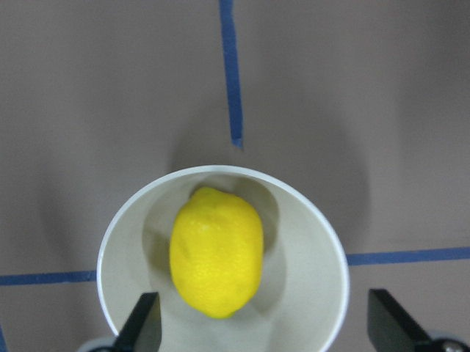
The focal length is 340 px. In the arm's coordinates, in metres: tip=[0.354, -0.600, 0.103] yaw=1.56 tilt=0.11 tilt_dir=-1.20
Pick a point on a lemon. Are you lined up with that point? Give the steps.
Lemon: pixel (217, 252)
Where the gripper would land: (264, 248)
Gap right in the image ≈ -0.028 m
Gap up in the image ≈ 0.005 m
Image right, in the arm's axes = (cos(yaw), sin(yaw)) = (cos(1.56), sin(1.56)) = (0.011, 1.000)
Image up, in the arm's axes = (-sin(yaw), cos(yaw)) = (-1.000, 0.011)
Move = gap right × image right + gap up × image up = -0.028 × (0.011, 1.000) + 0.005 × (-1.000, 0.011) = (-0.005, -0.028) m
Goal = tip + move = (0.354, -0.600) + (-0.005, -0.028) = (0.349, -0.628) m
Length of the move = √((-0.005)² + (-0.028)²) = 0.028 m
Lined up (within 0.02 m)? 0.028 ≥ 0.02, so no
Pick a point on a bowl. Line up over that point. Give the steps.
Bowl: pixel (309, 279)
Where the gripper would land: (264, 248)
Gap right in the image ≈ 0.030 m
Gap up in the image ≈ -0.026 m
Image right, in the arm's axes = (cos(yaw), sin(yaw)) = (cos(1.56), sin(1.56)) = (0.011, 1.000)
Image up, in the arm's axes = (-sin(yaw), cos(yaw)) = (-1.000, 0.011)
Move = gap right × image right + gap up × image up = 0.030 × (0.011, 1.000) + (-0.026) × (-1.000, 0.011) = (0.026, 0.030) m
Goal = tip + move = (0.354, -0.600) + (0.026, 0.030) = (0.380, -0.570) m
Length of the move = √(0.026² + 0.030²) = 0.040 m
Lined up to begin with (within 0.02 m)? 0.040 ≥ 0.02, so no
